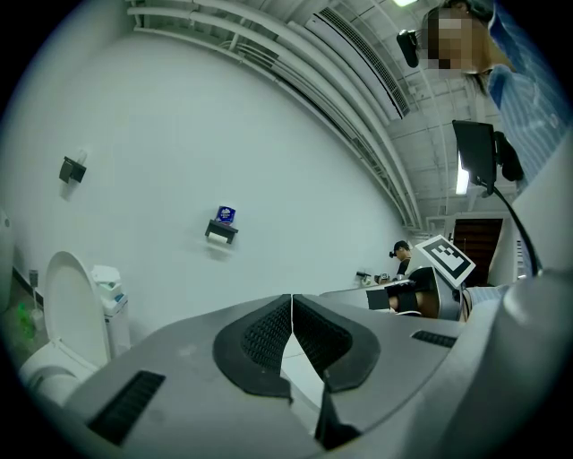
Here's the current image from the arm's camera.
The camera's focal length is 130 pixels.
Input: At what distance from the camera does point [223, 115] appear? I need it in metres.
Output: 0.739
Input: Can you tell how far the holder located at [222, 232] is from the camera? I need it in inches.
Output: 30.1
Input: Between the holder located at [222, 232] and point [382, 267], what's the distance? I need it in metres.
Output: 2.653
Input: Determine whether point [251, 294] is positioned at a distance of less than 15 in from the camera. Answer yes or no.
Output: no
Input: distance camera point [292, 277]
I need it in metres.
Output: 1.069
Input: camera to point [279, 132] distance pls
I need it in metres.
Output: 0.990
